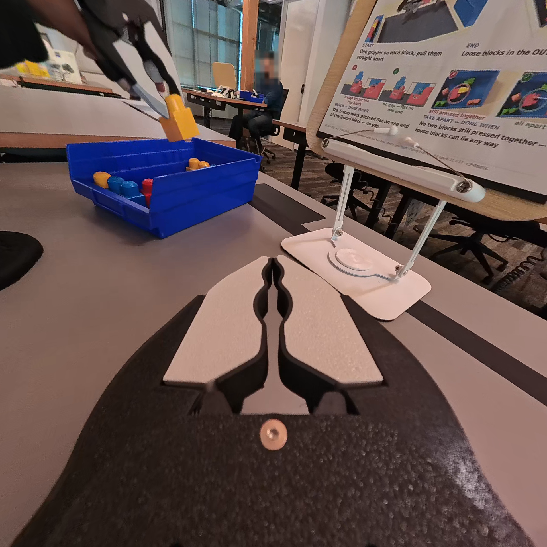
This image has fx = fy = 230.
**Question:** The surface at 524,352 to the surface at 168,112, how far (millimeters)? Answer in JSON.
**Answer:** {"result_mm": 598}

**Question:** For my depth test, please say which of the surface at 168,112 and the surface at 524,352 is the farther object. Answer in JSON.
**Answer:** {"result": "surface at 168,112"}

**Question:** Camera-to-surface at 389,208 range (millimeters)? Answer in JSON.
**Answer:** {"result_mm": 2980}

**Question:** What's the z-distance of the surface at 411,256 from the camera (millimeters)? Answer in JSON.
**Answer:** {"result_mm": 337}

